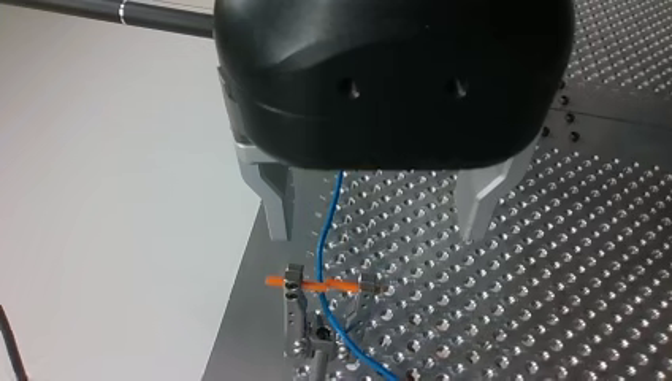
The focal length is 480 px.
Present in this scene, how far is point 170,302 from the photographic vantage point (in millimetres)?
345

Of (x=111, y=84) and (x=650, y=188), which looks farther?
(x=111, y=84)

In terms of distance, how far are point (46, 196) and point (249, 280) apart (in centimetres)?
19.5

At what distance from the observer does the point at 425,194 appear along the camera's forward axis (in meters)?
0.422

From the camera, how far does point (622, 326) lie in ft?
1.166

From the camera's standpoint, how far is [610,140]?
495mm

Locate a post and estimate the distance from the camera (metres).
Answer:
(294, 326), 0.189 metres

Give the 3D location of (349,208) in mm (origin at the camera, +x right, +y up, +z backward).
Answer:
(7, -3, -403)

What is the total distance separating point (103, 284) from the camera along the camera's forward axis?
35.0 cm

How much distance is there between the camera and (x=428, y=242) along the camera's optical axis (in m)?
0.390

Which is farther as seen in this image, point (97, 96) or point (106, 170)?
point (97, 96)

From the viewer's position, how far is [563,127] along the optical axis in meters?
0.501

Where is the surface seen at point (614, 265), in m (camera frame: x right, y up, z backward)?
(0.223, -0.049, -0.395)

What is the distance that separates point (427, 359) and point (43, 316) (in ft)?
0.861

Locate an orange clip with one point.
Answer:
(317, 286)

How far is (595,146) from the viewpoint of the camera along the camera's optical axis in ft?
1.596

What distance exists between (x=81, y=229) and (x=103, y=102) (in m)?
0.173

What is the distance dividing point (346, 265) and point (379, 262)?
26 millimetres

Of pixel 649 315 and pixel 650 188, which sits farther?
pixel 650 188
